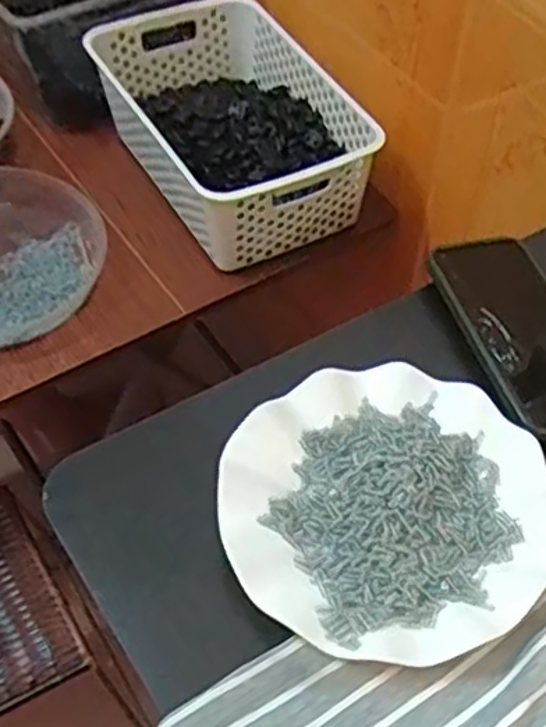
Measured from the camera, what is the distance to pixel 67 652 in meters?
0.843

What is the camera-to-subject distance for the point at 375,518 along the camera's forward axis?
426 millimetres

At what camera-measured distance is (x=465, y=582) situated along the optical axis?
404 millimetres

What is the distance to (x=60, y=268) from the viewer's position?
866 mm

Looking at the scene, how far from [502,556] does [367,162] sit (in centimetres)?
53.0

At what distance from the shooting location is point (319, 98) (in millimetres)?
934

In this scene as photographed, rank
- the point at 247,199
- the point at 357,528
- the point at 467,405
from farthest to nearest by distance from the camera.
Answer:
the point at 247,199 > the point at 467,405 > the point at 357,528

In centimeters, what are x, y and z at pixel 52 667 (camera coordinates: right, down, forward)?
(-23.5, 32.4, 83.4)

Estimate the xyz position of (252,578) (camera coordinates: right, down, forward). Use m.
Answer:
(-0.011, 0.113, 0.406)

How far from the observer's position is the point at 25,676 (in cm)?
82.8

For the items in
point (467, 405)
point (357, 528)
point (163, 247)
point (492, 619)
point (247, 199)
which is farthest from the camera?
point (163, 247)

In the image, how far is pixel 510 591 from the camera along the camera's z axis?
1.301 feet

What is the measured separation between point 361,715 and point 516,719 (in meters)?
0.077

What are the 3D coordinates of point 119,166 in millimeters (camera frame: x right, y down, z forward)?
(-177, -226, 990)

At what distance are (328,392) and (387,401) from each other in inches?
1.50

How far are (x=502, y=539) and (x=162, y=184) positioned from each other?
0.622 metres

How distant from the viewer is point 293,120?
0.923 metres

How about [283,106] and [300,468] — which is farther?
[283,106]

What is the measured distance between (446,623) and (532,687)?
5.4cm

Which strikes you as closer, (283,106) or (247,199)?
(247,199)

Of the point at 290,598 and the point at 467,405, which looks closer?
the point at 290,598

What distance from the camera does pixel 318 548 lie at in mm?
424

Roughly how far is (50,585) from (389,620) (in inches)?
23.14
